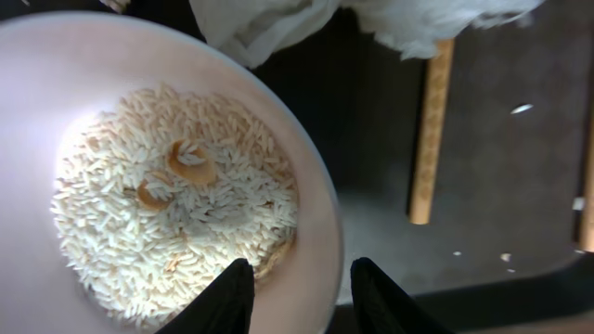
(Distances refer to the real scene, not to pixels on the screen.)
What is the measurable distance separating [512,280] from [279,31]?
5.70 inches

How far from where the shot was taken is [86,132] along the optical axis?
0.359 feet

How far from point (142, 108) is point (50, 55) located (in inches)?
1.29

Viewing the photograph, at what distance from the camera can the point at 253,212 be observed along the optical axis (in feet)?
0.374

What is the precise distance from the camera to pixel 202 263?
11.3cm

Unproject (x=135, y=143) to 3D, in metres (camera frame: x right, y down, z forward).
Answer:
(-0.060, -0.009, 0.110)

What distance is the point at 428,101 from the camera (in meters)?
0.112

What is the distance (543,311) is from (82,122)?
0.199 m

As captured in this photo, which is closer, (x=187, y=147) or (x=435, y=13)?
(x=435, y=13)

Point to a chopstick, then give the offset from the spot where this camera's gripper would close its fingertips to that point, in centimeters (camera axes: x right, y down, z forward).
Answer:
(429,130), offset (5.0, -4.8, 1.9)

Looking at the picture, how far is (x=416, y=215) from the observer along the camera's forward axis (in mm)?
122

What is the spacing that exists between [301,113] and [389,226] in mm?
60

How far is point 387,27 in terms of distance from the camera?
92 millimetres

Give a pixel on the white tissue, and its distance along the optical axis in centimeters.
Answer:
[278,23], 9.4 centimeters

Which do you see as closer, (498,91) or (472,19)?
(472,19)

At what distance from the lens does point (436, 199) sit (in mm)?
125

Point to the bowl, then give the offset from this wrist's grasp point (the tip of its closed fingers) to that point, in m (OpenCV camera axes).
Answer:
[56, 93], offset (-0.075, -0.057, -0.002)

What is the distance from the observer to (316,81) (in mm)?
113

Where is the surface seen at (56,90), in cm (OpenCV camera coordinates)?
(-7.5, -2.4, 9.2)

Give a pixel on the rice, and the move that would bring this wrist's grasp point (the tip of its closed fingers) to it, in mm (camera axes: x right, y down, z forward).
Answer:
(176, 223), offset (-44, -13, 15)
